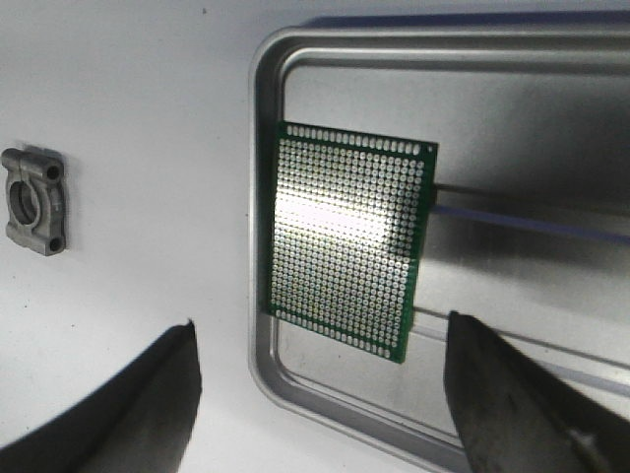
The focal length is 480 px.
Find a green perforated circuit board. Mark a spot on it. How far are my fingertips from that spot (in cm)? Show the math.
Where the fingertips would meet: at (324, 358), depth ≈ 11.7 cm
Green perforated circuit board: at (355, 191), depth ≈ 16.9 cm
Ahead = object depth - fingertip depth = 16.9 - 11.7 = 5.2 cm
Right of the fingertips ≈ 1.2 cm
Down from the fingertips ≈ -4.4 cm
Total distance = √(ahead² + right² + down²) = √(5.2² + 1.2² + (-4.4)²) = 6.9 cm
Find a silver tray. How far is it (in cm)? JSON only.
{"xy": [524, 103], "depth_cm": 13.7}
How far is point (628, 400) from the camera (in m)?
0.142
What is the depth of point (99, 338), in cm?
27.7
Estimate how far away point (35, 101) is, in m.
0.255
